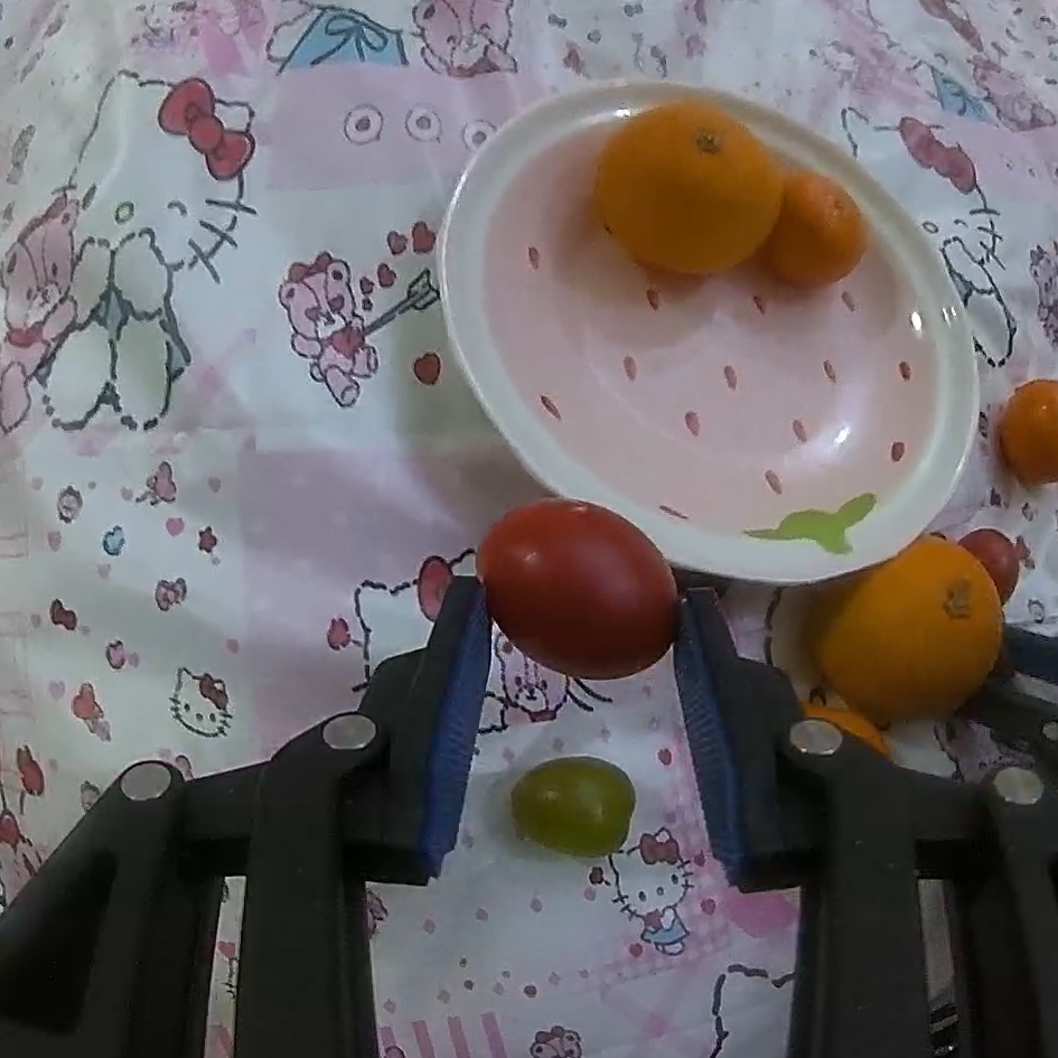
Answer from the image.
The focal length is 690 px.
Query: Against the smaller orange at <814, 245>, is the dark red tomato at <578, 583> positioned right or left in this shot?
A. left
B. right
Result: A
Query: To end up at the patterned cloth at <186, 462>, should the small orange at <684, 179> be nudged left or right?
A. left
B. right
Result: A
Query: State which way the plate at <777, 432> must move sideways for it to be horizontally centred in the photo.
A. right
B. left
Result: B
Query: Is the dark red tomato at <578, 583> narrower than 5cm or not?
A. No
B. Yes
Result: B
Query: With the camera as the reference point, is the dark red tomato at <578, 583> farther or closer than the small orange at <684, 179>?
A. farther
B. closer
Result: B
